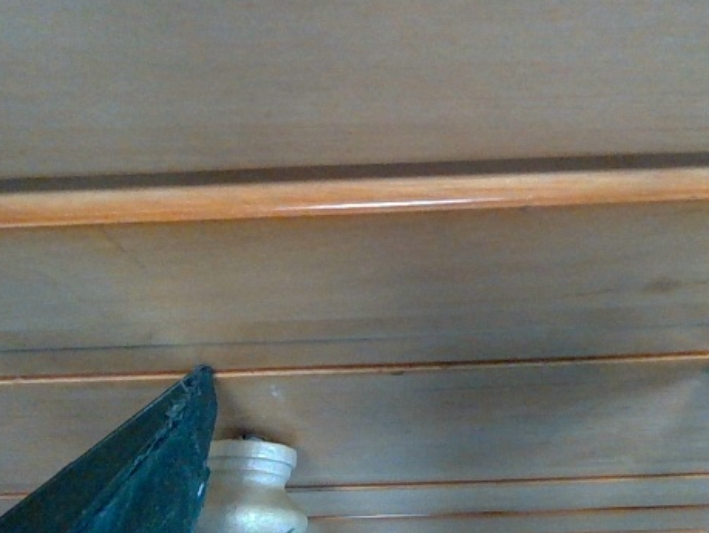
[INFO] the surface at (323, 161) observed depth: 0.064 m
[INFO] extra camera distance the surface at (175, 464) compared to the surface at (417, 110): 0.029 m
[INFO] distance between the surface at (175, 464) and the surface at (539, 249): 0.058 m
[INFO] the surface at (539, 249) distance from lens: 0.070 m
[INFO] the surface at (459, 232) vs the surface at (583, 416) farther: the surface at (583, 416)
